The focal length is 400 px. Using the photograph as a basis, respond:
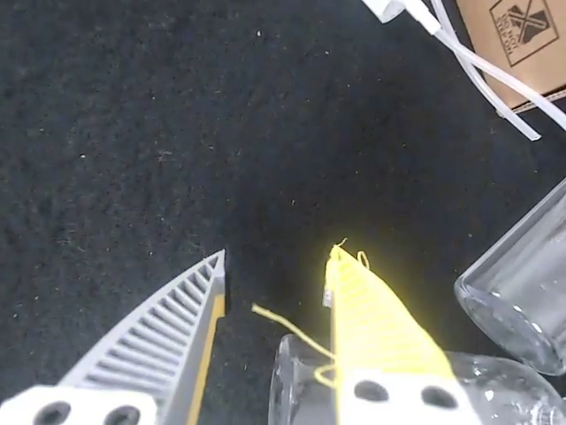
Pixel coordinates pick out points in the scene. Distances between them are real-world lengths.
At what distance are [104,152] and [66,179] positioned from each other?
1.7 centimetres

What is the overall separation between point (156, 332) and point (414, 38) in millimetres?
146

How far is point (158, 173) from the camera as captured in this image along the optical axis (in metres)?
0.152

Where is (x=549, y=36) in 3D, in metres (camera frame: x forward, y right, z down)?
(0.132, 0.091, -0.056)

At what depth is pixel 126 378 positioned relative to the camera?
0.248 feet

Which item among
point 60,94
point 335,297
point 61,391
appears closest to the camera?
point 61,391

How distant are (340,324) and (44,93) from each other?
135 mm

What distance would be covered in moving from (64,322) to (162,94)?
91 mm

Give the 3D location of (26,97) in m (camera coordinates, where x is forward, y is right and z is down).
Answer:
(0.150, -0.092, -0.041)

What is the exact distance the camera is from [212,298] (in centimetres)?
10.3

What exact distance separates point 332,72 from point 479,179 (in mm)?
73

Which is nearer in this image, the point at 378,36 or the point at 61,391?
the point at 61,391

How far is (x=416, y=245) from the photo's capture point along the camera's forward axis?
0.157m

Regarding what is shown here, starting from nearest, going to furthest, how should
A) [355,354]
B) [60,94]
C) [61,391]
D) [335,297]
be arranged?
[61,391] → [355,354] → [335,297] → [60,94]

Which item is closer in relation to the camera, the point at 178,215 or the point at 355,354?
the point at 355,354

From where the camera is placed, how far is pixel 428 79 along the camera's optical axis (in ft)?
0.533

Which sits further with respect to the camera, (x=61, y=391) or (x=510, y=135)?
(x=510, y=135)

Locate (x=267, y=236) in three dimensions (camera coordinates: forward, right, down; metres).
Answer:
(0.154, -0.002, 0.012)

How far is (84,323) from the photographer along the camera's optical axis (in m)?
0.146

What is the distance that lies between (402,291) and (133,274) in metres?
0.102

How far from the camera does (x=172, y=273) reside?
150 mm

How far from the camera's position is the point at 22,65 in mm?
151

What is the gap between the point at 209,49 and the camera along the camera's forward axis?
0.515ft
